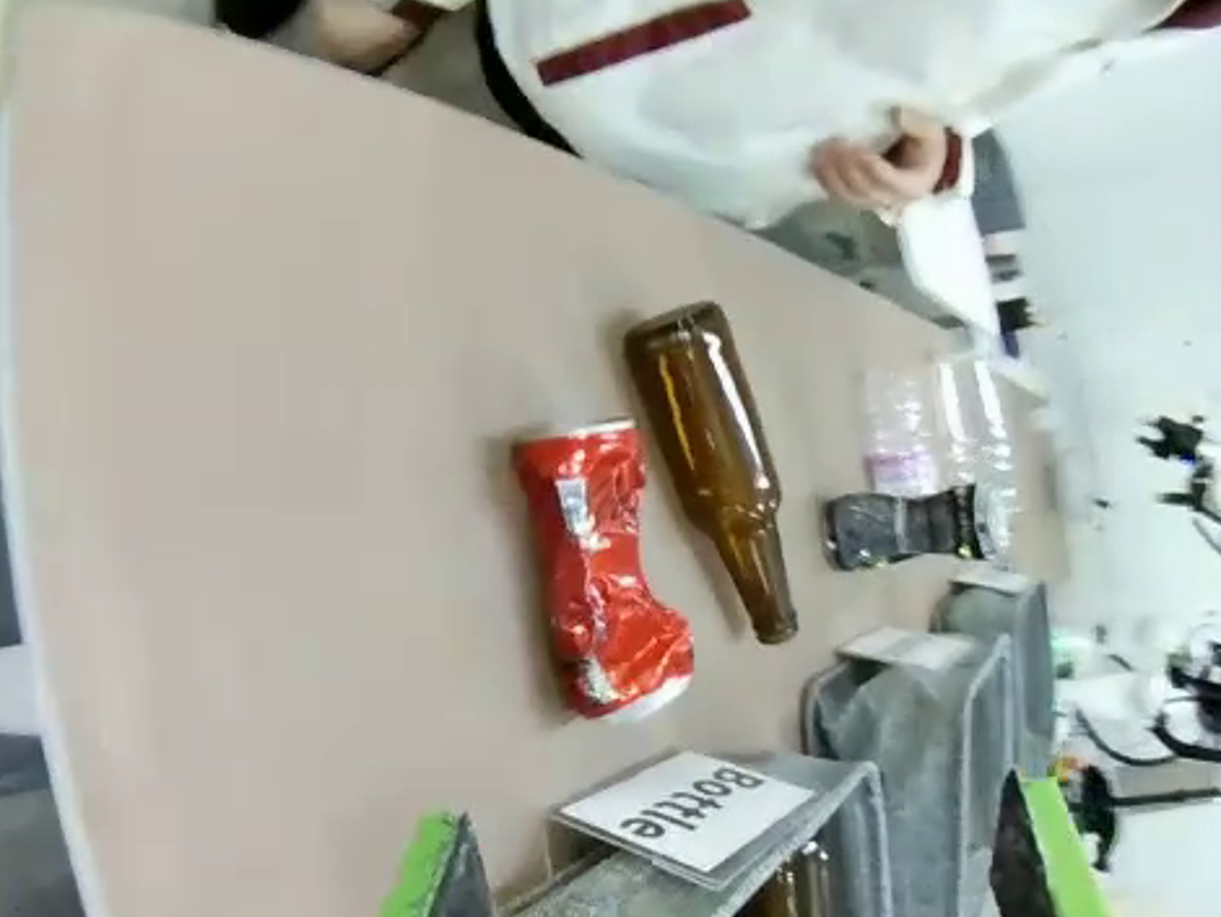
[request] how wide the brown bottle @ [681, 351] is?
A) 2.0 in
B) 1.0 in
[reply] A)
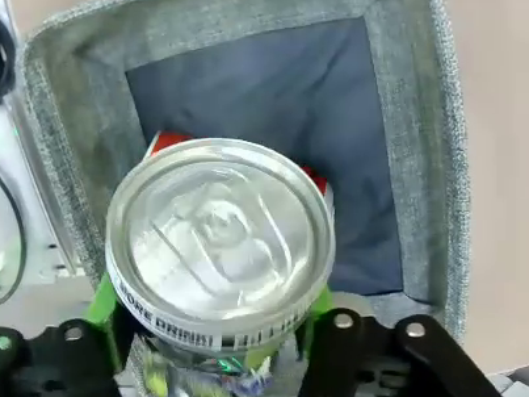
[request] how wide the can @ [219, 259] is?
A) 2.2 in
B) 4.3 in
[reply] A)
